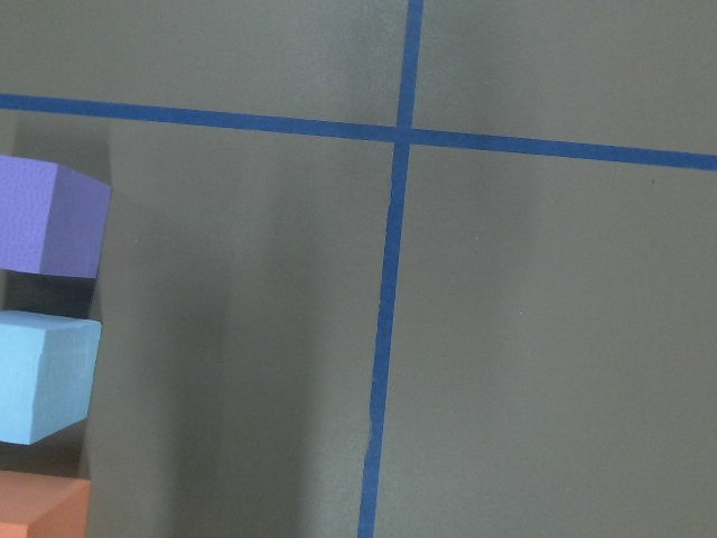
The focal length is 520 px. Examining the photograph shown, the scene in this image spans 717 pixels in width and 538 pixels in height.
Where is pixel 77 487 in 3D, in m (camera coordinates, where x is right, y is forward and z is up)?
(-0.176, 0.323, -0.138)

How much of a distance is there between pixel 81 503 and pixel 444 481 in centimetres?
22.9

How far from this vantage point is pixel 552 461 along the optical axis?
0.332 metres

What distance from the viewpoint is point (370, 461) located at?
33.2 cm

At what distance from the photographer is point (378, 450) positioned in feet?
1.091

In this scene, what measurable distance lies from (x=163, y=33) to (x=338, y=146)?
0.464 ft

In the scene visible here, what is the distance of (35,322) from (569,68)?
369 millimetres

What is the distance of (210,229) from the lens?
0.340 metres

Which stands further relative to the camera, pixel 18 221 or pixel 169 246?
pixel 169 246

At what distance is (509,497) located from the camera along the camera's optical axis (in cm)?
33.1

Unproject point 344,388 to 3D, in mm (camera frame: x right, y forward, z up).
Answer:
(-9, 335, -79)

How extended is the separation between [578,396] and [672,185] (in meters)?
0.152

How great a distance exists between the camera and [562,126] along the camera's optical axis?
34.2 cm

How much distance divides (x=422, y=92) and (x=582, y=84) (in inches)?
4.17

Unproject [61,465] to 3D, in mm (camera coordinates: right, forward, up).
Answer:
(-193, 333, -129)

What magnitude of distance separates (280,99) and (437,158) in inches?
4.39

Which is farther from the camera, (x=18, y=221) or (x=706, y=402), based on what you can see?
(x=706, y=402)

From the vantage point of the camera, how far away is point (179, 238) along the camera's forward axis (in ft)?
1.115

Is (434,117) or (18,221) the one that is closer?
(18,221)

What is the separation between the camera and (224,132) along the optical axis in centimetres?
34.3

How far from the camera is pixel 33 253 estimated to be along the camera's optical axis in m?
0.277
